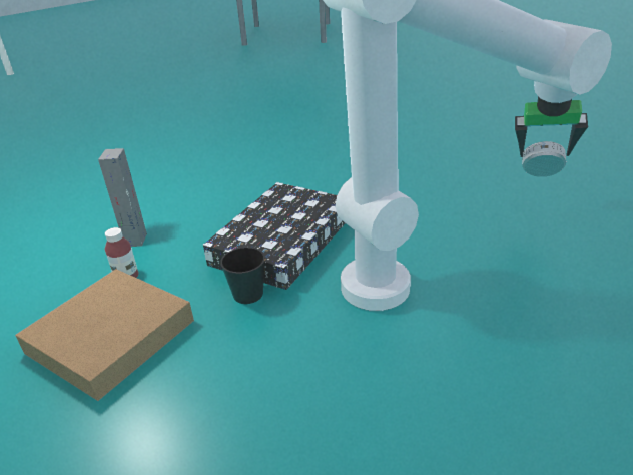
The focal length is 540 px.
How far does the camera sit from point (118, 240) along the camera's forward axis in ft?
3.487

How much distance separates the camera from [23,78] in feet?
7.714

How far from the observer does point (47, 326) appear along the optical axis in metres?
0.937

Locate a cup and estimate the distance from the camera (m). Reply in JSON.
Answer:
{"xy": [244, 282], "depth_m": 0.989}

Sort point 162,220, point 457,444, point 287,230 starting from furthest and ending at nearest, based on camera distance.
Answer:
1. point 162,220
2. point 287,230
3. point 457,444

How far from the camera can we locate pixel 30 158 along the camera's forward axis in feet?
5.388

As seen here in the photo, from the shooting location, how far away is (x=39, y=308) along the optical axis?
1051 millimetres

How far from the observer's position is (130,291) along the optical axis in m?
1.006

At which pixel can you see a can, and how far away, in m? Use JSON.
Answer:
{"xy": [544, 158], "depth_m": 1.119}

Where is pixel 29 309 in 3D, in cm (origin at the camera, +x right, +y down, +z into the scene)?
(-55.1, 13.8, 105.0)

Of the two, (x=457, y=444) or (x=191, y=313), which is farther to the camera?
(x=191, y=313)

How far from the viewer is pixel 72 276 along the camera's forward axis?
3.717 ft

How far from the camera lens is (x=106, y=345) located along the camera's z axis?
890 millimetres

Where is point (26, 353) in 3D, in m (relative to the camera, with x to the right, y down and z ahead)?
(-0.499, 0.199, 0.939)

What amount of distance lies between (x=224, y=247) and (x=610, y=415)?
2.375 feet

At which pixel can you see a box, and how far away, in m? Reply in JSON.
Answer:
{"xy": [123, 195], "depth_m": 1.143}

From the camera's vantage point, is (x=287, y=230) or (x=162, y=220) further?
(x=162, y=220)

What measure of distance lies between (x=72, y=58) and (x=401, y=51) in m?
1.536

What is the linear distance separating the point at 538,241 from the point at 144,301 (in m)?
0.804

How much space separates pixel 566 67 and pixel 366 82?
1.095 feet
